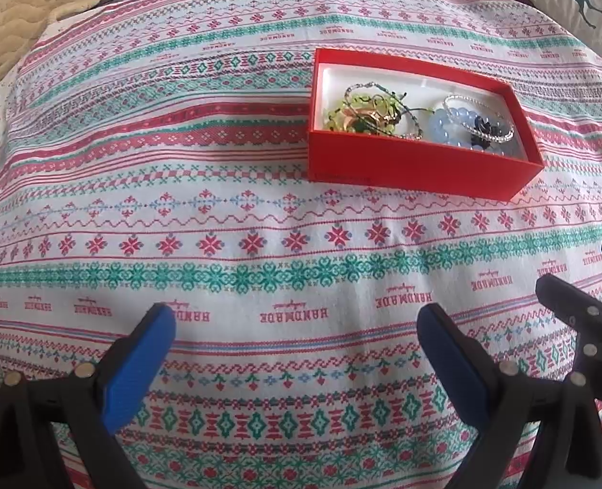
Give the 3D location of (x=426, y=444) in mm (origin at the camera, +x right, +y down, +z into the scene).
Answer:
(74, 119, 132)

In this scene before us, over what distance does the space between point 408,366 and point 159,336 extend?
139 mm

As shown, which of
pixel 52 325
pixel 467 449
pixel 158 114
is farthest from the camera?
pixel 158 114

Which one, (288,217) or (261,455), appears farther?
(288,217)

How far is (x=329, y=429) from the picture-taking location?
14.7cm

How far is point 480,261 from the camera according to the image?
0.186 m

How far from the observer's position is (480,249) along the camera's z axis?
0.189 meters

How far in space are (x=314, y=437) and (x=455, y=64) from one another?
0.404 meters

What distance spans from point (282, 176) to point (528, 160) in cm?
20.1

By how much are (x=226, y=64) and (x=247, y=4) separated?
149 mm

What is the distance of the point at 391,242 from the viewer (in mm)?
196

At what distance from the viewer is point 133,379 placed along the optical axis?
73 mm

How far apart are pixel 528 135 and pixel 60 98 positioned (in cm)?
54.0

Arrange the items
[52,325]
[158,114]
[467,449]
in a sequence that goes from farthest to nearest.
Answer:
1. [158,114]
2. [52,325]
3. [467,449]

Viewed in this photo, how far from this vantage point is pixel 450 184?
0.201 metres

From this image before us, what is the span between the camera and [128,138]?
0.220 m

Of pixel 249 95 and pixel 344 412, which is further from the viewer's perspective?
pixel 249 95

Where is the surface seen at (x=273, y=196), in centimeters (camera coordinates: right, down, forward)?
(-2.0, -3.5, 21.0)

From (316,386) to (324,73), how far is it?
22.1 cm

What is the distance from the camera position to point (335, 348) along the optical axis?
169 millimetres

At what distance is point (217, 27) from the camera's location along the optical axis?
0.958 ft

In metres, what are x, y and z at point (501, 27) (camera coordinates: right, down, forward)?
(0.327, -0.340, 0.290)

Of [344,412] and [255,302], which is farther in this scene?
[255,302]
